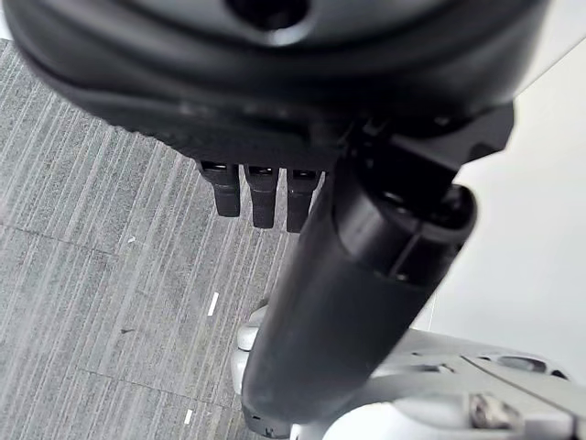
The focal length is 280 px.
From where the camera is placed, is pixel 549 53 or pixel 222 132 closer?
pixel 222 132

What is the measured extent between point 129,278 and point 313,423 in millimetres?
647

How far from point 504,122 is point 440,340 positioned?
122mm

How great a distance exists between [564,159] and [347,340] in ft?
1.333

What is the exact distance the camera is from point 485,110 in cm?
6.1

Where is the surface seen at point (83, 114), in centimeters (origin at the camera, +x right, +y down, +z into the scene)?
(-53.2, -28.1, 66.3)

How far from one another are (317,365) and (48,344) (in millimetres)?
770

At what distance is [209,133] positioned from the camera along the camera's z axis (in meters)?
0.062

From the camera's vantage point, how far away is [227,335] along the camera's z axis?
23.70 inches

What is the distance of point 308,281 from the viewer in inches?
2.47

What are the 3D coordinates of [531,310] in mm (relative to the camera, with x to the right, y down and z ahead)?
(260, 91, 321)

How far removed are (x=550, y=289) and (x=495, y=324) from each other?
0.094m

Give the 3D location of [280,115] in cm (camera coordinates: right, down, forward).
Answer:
(-0.5, -2.3, 5.5)

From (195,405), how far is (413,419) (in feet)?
2.125

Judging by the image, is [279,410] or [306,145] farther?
[279,410]

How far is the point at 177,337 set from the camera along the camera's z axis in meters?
0.597

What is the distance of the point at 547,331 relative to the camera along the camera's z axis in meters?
0.295

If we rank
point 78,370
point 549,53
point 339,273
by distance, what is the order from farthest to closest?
point 78,370 > point 549,53 > point 339,273

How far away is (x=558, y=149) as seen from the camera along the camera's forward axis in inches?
13.22

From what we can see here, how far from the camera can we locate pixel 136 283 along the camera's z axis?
0.610 metres

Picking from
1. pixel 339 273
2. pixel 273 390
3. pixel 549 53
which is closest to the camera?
pixel 339 273

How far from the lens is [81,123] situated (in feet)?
2.163

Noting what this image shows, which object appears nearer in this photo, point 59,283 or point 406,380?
point 406,380
